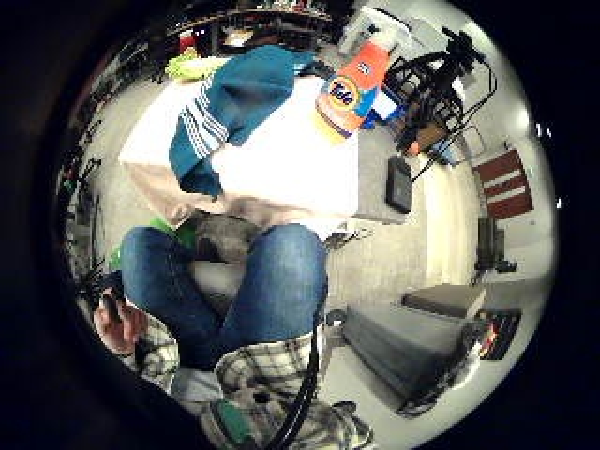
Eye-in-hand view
Input: Is the camera closer to pixel (225,224) than to pixel (357,152)? (yes/no)
Output: No.
Input: For this image, determine the depth of pixel (383,98). In millimeters, please.
Output: 294 millimeters.
Input: what depth is pixel (321,132) at
In millimeters, please.
Output: 271 millimeters.
Input: Depth of pixel (270,154) from the viewer in millimeters?
Output: 253 millimeters.
Input: Which is nearer to the camera, would you say: pixel (377,119) or pixel (407,175)?
Output: Pixel (407,175).
Input: What's the length of the vector from pixel (357,152) to pixel (383,98) in millimeters?
Output: 225 millimeters.
Input: I'm wondering how far pixel (377,119) is from pixel (321,132). In millimeters, please.
Output: 248 millimeters.
